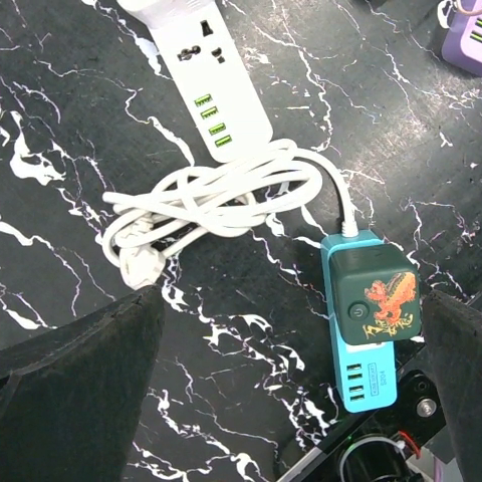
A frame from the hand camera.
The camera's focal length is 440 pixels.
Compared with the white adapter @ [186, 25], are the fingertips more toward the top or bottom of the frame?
bottom
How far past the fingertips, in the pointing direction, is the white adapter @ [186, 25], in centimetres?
approx. 22 cm
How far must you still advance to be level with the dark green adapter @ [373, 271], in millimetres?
approx. 92 mm
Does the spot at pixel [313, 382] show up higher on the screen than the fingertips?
nope
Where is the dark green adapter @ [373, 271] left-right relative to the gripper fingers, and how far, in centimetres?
5 cm to the right
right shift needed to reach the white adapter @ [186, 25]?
nope
